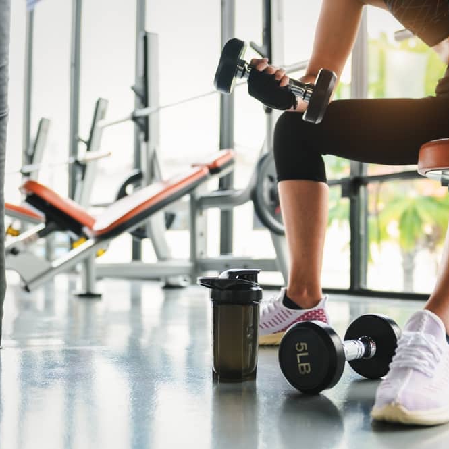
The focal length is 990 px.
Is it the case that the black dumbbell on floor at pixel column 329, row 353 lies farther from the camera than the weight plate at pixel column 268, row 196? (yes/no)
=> No
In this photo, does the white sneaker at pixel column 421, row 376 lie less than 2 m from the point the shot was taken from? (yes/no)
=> Yes
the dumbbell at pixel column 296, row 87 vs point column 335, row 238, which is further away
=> Point column 335, row 238
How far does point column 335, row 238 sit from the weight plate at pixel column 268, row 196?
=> Around 0.89 m
